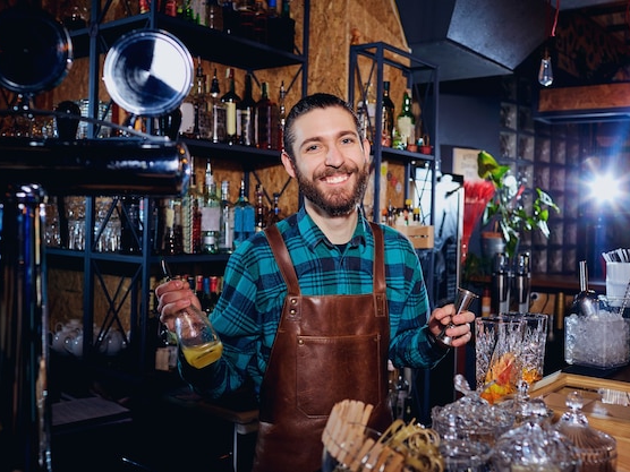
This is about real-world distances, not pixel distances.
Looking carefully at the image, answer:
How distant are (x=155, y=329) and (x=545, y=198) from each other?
188 inches

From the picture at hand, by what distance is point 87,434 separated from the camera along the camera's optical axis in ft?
7.28

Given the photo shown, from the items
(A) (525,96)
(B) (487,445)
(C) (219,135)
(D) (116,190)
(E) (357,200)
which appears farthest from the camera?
(A) (525,96)

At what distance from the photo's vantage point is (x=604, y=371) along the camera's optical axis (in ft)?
7.31

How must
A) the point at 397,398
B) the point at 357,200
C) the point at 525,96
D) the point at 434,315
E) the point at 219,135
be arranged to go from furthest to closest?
the point at 525,96 > the point at 397,398 > the point at 219,135 > the point at 357,200 > the point at 434,315

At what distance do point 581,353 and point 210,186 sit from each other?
172 cm

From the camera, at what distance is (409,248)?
215 cm

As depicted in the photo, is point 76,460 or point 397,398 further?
point 397,398

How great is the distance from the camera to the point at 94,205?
3.07 meters

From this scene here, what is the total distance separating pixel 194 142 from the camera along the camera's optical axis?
9.17 ft

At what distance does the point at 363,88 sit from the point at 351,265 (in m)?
2.20

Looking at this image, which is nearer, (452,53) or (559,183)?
(452,53)

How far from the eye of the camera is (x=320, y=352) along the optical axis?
1.83 metres

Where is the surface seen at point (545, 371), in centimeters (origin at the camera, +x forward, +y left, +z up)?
(231, -81, -48)

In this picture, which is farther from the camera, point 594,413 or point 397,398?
point 397,398

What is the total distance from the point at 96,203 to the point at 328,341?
172 centimetres

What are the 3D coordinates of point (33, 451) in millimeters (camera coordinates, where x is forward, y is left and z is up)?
(657, 277, -212)

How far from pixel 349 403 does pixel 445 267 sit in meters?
3.94

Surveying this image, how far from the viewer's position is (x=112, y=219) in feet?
9.95

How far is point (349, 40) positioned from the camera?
390 centimetres

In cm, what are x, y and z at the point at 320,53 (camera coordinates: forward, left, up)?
(392, -3, 108)

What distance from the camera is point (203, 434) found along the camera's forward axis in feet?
9.24

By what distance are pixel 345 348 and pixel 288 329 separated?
168mm
